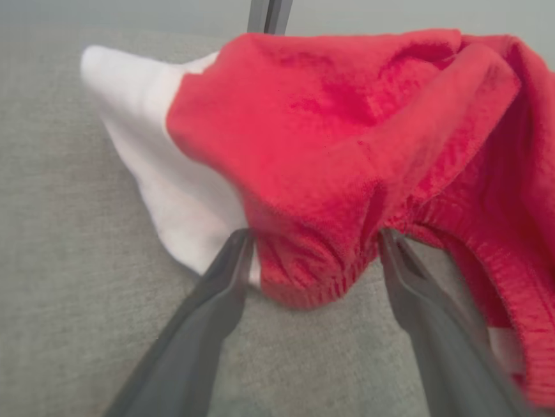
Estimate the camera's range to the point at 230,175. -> 3.3 in
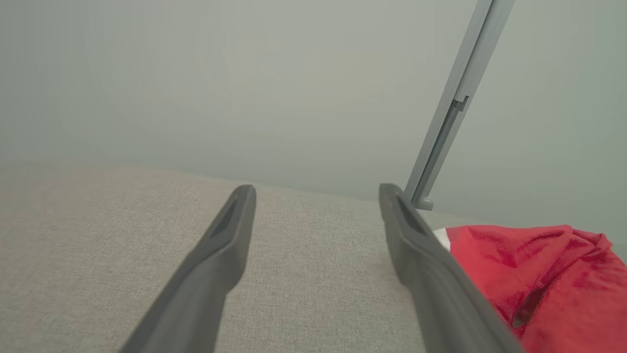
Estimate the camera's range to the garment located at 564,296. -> 9.1 in
